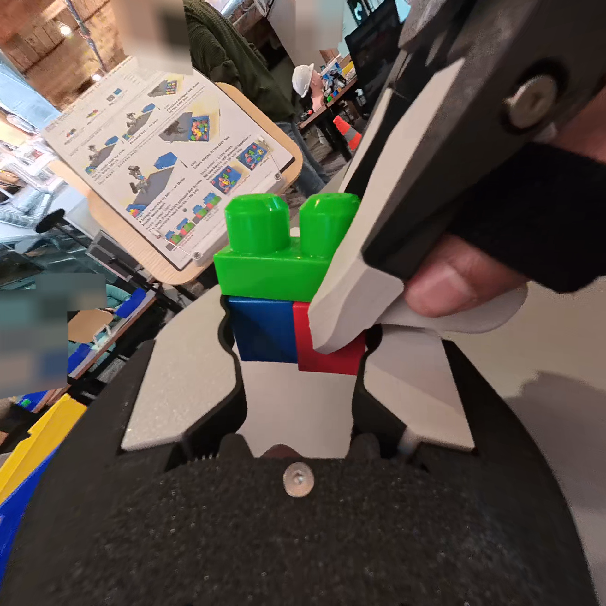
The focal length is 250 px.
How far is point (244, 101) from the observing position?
461mm

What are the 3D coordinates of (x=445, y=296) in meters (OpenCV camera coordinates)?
(0.037, -0.002, 0.066)

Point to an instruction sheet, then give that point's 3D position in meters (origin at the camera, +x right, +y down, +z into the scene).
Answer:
[170, 164], at (-0.230, -0.241, 0.442)

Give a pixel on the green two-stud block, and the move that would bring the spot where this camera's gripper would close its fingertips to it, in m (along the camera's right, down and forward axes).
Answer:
(272,275), offset (-0.011, -0.002, -0.040)

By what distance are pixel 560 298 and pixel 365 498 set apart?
20.1 cm

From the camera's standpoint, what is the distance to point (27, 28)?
8.557 feet

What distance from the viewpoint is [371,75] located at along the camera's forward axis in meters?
2.274

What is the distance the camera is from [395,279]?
6.6 cm

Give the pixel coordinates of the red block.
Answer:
(331,357)

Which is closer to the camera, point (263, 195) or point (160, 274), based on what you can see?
point (263, 195)

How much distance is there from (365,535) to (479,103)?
0.232 ft

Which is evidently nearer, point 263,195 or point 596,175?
point 596,175

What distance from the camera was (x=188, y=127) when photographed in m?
0.450

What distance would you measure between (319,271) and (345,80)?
9.799 ft

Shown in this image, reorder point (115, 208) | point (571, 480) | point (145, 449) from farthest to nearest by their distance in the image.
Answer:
point (115, 208) > point (571, 480) > point (145, 449)

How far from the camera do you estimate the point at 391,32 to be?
210.1cm

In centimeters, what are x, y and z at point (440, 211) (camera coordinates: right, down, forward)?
(2.9, -1.9, 5.4)

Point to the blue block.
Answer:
(265, 331)

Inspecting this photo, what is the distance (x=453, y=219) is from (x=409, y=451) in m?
0.056

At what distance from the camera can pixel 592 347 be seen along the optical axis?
140 millimetres

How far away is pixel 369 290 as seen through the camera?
70 millimetres
